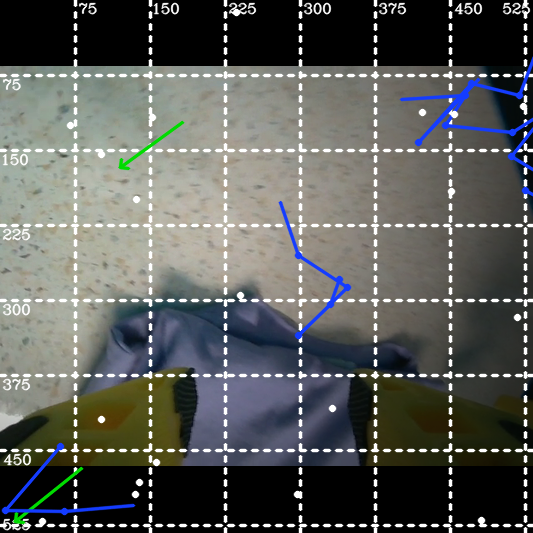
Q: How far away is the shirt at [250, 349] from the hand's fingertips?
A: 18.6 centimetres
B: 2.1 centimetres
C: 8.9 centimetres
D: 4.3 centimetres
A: C: 8.9 centimetres
